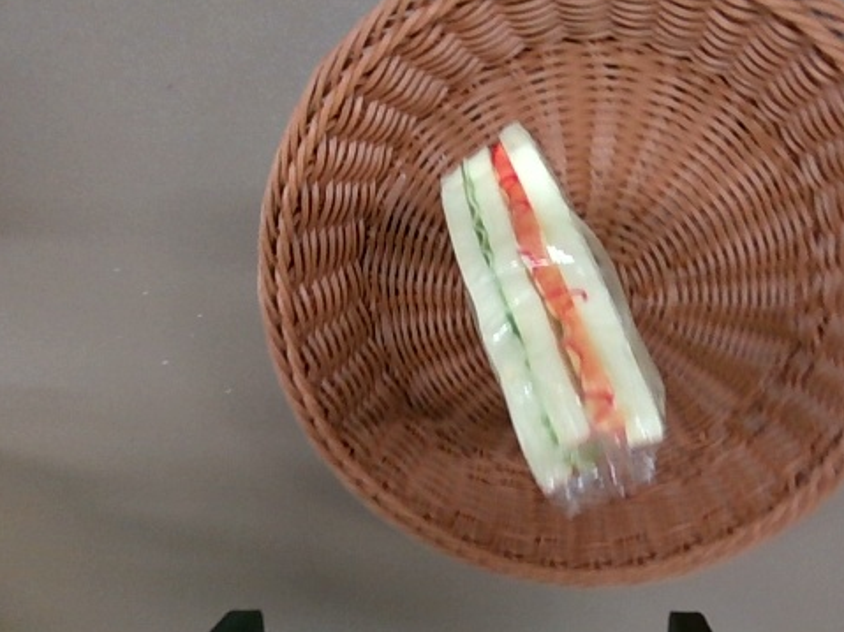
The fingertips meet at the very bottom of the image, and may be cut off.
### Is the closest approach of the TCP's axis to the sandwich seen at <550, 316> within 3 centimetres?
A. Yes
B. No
B.

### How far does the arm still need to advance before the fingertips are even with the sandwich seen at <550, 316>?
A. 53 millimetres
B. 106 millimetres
B.

